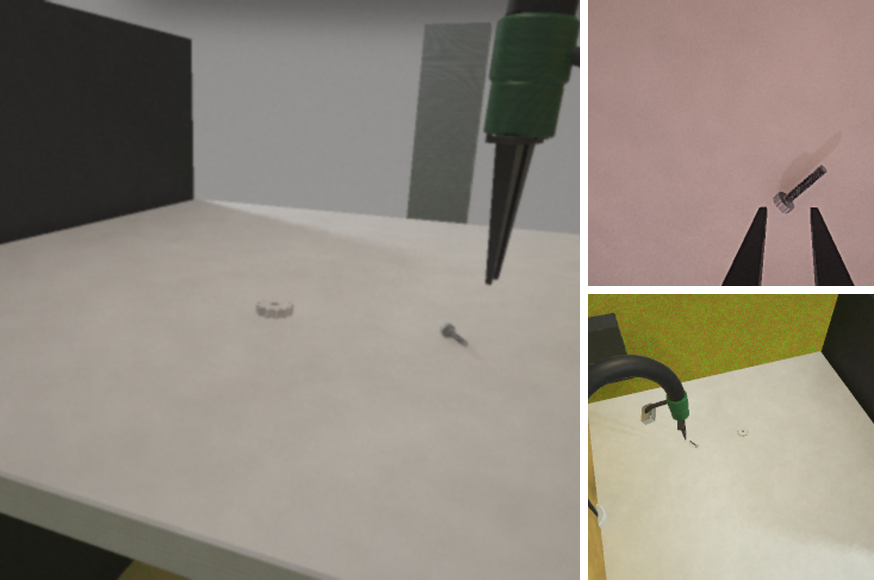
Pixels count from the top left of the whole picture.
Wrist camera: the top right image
How far is the bolt seen at (786, 199) from me, looking through this camera? 21.6 centimetres
How far is pixel (705, 265) from me, looking through this camera? 26.5 centimetres
How far is pixel (762, 150) from me, looking through this camera? 21.4 centimetres
How far is pixel (596, 60) from me, looking through this camera? 20.4 centimetres
How far is pixel (618, 57) from me, looking through this camera? 20.1 centimetres
How far is pixel (850, 74) from me, looking through this camera? 18.5 centimetres
Distance from the bolt seen at (786, 199) to pixel (596, 60)? 14.8 centimetres
